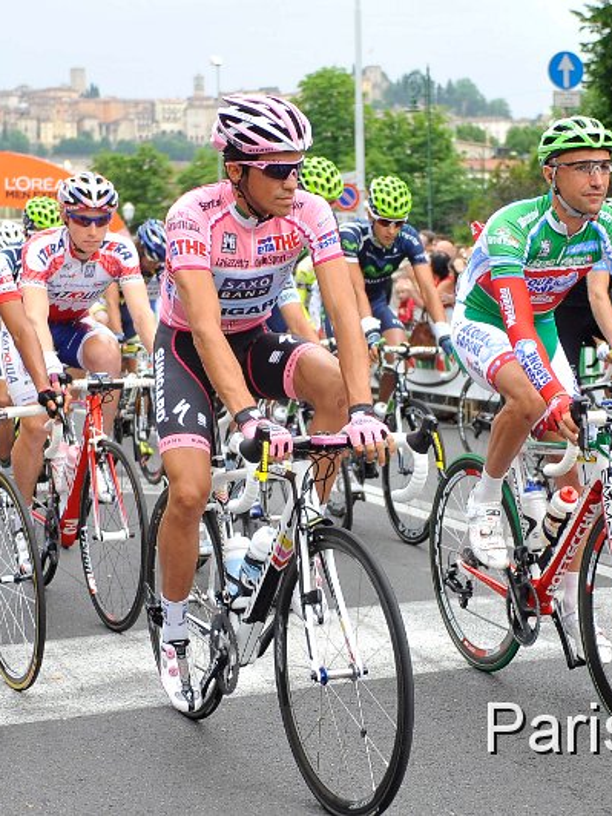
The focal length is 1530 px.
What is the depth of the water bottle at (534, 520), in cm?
617.6
